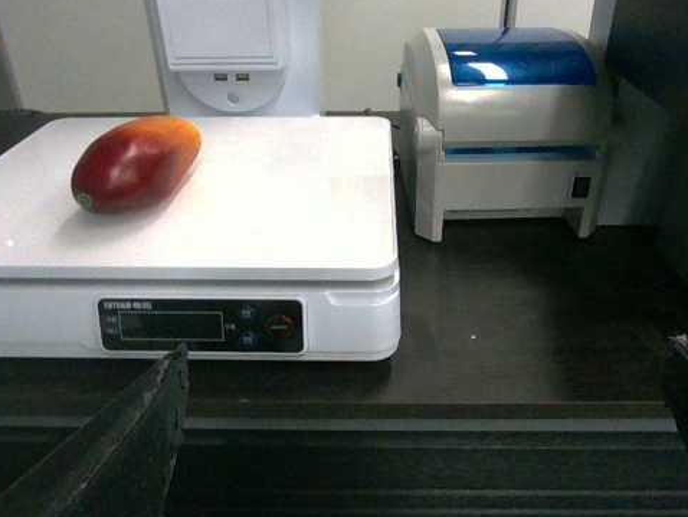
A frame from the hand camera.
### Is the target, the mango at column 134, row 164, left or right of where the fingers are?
left

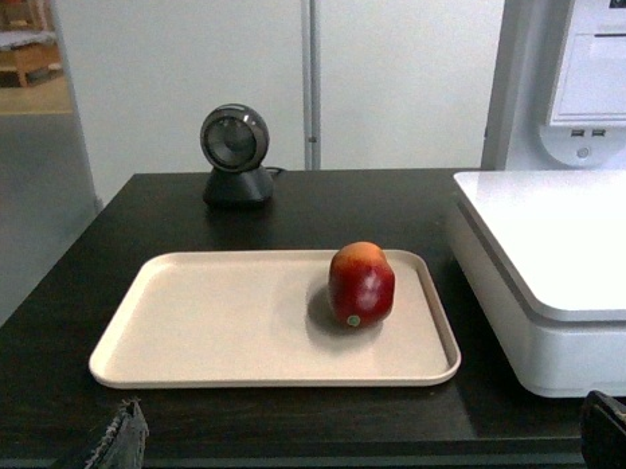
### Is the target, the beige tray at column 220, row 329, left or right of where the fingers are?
left

